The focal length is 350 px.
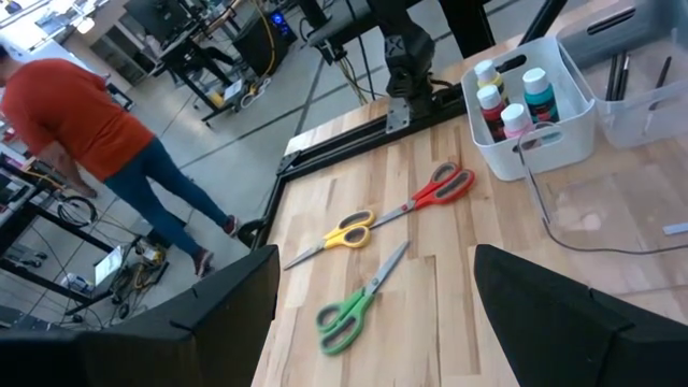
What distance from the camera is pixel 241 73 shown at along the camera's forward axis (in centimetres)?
475.0

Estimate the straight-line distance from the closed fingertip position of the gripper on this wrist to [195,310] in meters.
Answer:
0.059

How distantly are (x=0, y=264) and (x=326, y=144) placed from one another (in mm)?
3119

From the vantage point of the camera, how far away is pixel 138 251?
3063 millimetres

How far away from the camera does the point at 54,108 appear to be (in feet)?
5.424

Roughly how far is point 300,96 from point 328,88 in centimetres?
40.7

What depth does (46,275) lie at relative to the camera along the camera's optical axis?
141.06 inches

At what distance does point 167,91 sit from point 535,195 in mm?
6473

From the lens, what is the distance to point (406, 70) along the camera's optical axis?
0.585 m

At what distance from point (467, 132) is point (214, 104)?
4613mm

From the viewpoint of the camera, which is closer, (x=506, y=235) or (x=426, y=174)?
(x=506, y=235)

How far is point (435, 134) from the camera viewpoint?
638 mm

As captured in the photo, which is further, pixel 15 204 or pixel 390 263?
pixel 15 204

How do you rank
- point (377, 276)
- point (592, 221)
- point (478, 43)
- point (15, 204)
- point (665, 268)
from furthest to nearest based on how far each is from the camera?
point (15, 204), point (478, 43), point (377, 276), point (592, 221), point (665, 268)

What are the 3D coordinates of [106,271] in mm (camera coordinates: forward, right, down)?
(3062, -2135, 666)

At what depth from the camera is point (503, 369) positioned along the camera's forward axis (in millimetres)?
346

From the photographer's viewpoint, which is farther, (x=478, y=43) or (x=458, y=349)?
(x=478, y=43)

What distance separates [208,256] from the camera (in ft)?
8.215

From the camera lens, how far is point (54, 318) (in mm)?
3107

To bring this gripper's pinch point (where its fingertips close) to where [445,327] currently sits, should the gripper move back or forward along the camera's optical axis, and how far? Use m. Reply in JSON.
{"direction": "forward", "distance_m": 0.295}

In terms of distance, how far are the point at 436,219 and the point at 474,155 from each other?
128mm

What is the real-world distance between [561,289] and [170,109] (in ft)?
20.675

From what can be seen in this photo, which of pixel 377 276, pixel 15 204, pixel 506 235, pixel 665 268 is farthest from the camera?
pixel 15 204

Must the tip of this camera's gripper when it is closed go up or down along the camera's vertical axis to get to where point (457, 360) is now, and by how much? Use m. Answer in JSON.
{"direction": "down", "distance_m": 0.159}

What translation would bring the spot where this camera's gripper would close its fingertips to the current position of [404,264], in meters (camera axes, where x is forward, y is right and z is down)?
(0.385, 0.071, 0.078)

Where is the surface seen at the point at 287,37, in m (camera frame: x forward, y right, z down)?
(5.016, -0.864, -2.307)

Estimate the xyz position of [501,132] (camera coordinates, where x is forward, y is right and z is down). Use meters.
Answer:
(0.474, 0.211, -0.087)
